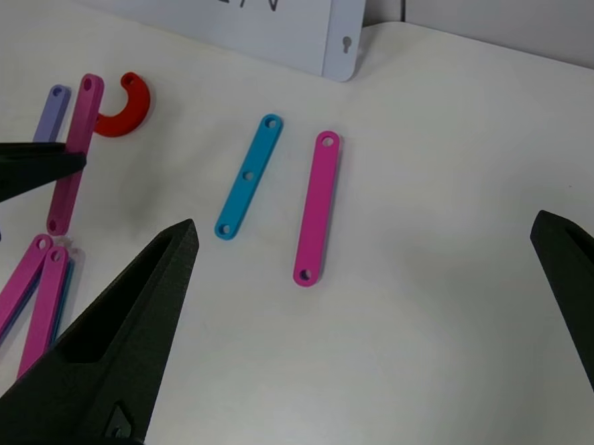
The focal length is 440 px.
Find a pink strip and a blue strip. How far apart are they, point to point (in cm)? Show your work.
Pink strip: at (326, 149), depth ≈ 36.7 cm
Blue strip: at (231, 216), depth ≈ 37.1 cm
Offset across the image ≈ 9.8 cm
Depth offset = 37.1 - 36.7 = 0.4 cm
Total distance = sqrt(offset across the image^2 + depth offset^2) = sqrt(9.8^2 + 0.4^2) = 9.8 cm
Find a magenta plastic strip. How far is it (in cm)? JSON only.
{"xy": [20, 283], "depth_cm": 38.4}
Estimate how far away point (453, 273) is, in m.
0.34
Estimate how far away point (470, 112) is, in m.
0.37
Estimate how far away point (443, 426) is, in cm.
31.7
